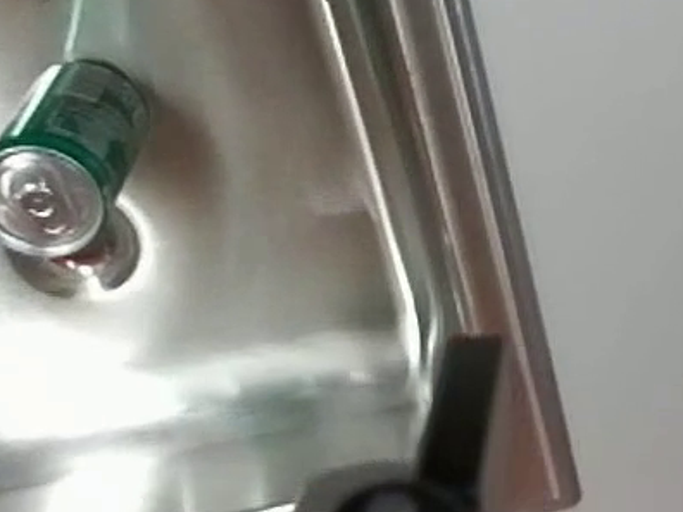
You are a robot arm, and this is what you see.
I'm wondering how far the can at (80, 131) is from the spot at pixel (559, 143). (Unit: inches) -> 8.3 inches
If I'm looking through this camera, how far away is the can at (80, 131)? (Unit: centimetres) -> 59.5 centimetres
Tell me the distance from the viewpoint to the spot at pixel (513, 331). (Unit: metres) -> 0.599 metres
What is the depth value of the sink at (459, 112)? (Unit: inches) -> 21.6 inches
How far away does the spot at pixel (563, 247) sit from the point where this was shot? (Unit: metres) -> 0.583 metres
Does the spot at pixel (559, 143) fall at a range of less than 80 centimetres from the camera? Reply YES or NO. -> YES
